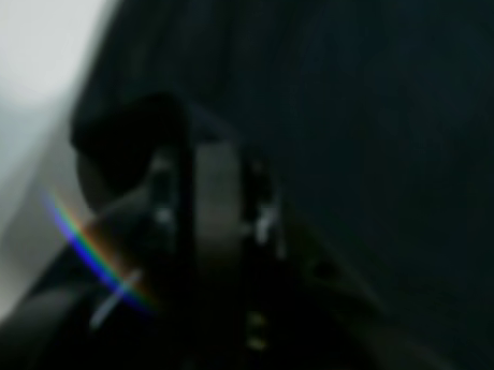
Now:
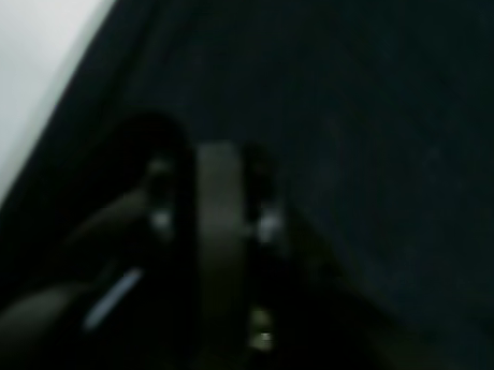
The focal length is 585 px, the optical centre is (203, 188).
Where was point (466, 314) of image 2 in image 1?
[452, 79]
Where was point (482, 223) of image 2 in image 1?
[458, 20]
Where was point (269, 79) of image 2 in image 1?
out of view
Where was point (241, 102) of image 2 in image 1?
out of view
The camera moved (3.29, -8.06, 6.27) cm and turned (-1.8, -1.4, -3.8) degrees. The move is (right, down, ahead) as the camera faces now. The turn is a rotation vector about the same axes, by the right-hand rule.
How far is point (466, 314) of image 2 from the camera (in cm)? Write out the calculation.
In image 1: (452, 79)
Lens distortion: small
Without the rotation = (452, 79) rotated by (1.8, 1.4, 3.8) degrees = (478, 76)
Disparity in y = 76 - 314 = -238 px
Pixels from centre = 76 - 188 = -112 px
Depth = (focal length * move down - pixels from centre * move ahead) / disparity = (585 * (-8.06) - (-112) * 6.27) / (-238) = (-4715.1 - (-702.24)) / (-238) = -4012.86 / (-238) = 16.9 cm
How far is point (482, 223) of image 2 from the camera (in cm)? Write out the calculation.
In image 1: (458, 20)
Lens distortion: small
Without the rotation = (458, 20) rotated by (1.8, 1.4, 3.8) degrees = (489, 16)
Disparity in y = 16 - 223 = -207 px
Pixels from centre = 16 - 188 = -172 px
Depth = (focal length * move down - pixels from centre * move ahead) / disparity = (585 * (-8.06) - (-172) * 6.27) / (-207) = (-4715.1 - (-1078.44)) / (-207) = -3636.66 / (-207) = 17.6 cm
